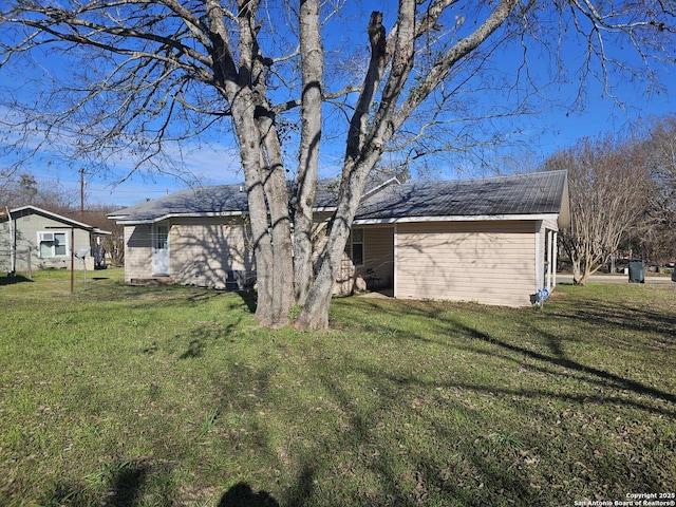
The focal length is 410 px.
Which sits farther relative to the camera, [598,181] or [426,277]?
[598,181]

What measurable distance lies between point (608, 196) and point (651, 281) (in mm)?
4920

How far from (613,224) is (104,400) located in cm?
1885

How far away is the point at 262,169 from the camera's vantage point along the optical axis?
7855 millimetres

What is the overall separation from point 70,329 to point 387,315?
19.9 ft

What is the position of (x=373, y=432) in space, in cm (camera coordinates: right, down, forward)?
(31, 158, 362)

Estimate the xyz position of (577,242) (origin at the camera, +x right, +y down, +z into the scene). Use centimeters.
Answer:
(968, -45, 1656)

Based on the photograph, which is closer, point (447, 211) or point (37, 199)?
point (447, 211)

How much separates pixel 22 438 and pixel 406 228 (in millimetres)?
10376

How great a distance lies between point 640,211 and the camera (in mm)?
21469

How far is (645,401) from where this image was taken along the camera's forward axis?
4301mm

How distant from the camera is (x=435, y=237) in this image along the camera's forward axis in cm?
1195

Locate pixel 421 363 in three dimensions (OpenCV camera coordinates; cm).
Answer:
(114, 150, 555)

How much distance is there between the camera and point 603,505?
268cm

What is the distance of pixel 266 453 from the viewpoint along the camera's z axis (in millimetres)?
3262

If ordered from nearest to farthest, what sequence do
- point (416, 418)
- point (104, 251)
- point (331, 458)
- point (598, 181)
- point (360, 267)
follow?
point (331, 458) → point (416, 418) → point (360, 267) → point (598, 181) → point (104, 251)

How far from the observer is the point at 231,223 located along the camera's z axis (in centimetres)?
1237

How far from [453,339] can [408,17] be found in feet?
17.4

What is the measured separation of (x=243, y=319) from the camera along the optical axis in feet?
26.2

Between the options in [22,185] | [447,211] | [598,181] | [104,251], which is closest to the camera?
[447,211]

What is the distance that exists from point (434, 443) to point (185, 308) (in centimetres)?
738

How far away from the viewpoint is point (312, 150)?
768 centimetres

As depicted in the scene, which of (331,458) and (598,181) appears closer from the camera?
(331,458)
